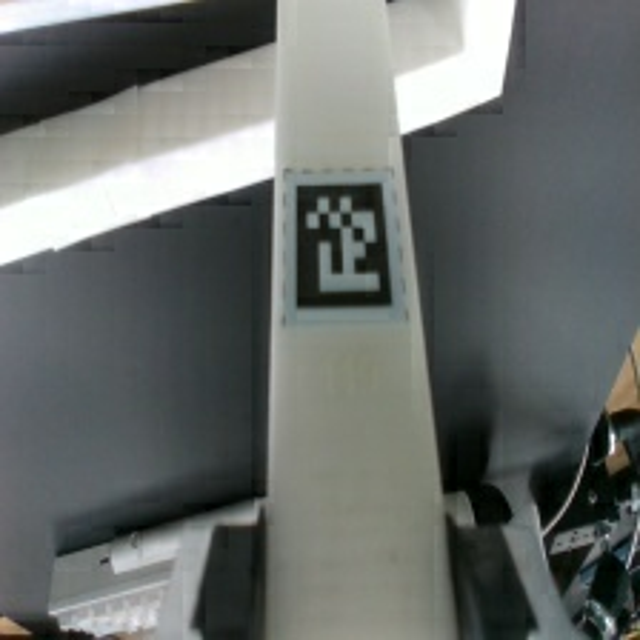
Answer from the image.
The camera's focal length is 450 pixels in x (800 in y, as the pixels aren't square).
* **camera range to point 224,347:** 33.6 cm
* **closer one (point 67,195, point 330,424):** Point 330,424
* **distance from point 224,347 to point 350,32:** 24.2 cm
* **depth at point 27,204:** 21.0 cm
* **farther object (point 281,95 | point 567,418):** Point 567,418
* **sensor-to-point 350,32 distance:** 11.3 cm
